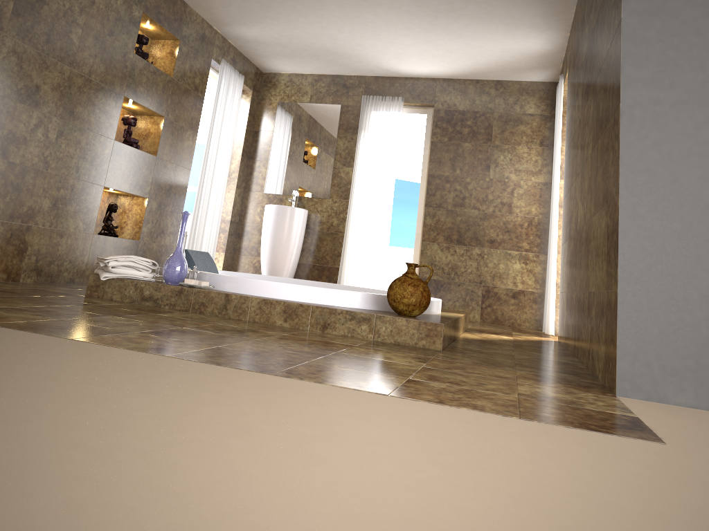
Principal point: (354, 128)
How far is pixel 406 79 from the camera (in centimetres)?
666

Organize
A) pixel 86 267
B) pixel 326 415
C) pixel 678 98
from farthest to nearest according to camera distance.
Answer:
1. pixel 86 267
2. pixel 678 98
3. pixel 326 415

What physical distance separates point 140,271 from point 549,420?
102 inches

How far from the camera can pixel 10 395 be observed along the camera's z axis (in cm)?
112

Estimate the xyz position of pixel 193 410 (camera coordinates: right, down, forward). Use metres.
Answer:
(-0.32, 0.56, 1.18)

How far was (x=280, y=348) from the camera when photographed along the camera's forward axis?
87.5 inches

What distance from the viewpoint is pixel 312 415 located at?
126 centimetres

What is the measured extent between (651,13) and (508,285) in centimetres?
400

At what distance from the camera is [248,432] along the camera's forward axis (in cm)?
108

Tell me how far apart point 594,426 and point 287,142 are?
5.51 m

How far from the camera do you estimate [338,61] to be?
21.1ft

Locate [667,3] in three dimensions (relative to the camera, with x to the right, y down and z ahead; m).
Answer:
(1.25, -0.50, 2.39)

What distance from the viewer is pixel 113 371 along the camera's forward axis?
57.3 inches

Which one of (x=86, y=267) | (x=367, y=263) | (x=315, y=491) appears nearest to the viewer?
(x=315, y=491)

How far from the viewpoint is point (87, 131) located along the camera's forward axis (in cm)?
427

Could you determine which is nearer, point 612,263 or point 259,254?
point 612,263

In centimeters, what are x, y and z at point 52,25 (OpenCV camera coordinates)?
(-197, -67, 390)

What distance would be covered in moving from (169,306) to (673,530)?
2.80m

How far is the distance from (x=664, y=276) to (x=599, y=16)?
4.88 feet

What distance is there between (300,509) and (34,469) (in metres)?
0.35

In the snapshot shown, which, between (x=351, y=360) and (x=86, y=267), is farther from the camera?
(x=86, y=267)

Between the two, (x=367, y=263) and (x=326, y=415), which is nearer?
(x=326, y=415)

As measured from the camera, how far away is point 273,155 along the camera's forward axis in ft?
22.3
